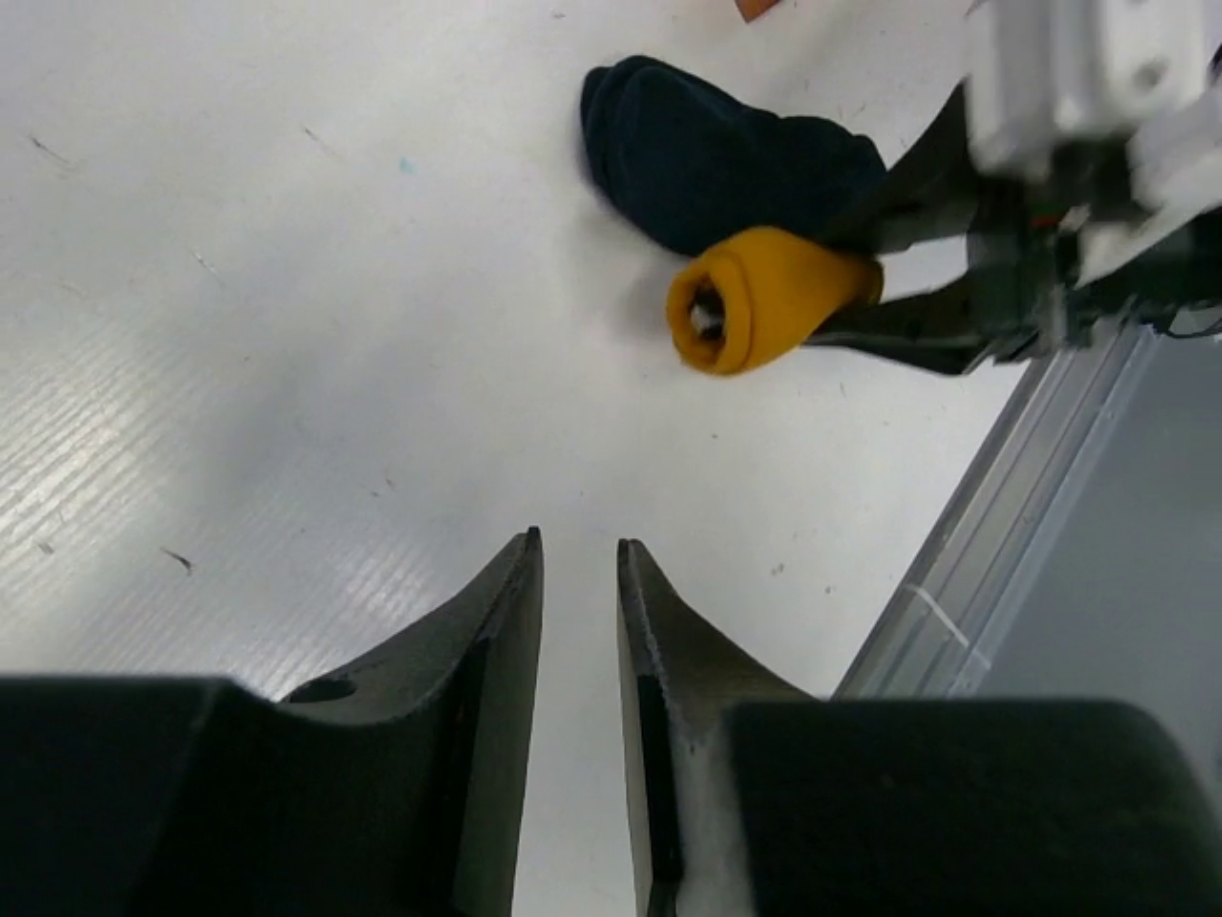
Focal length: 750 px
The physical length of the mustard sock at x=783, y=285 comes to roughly 3 inches.
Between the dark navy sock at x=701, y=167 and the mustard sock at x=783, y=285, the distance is 5 inches.
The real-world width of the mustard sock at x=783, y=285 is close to 2 inches.
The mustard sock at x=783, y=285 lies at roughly 11 inches from the camera.
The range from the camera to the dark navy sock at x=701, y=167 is 14 inches.
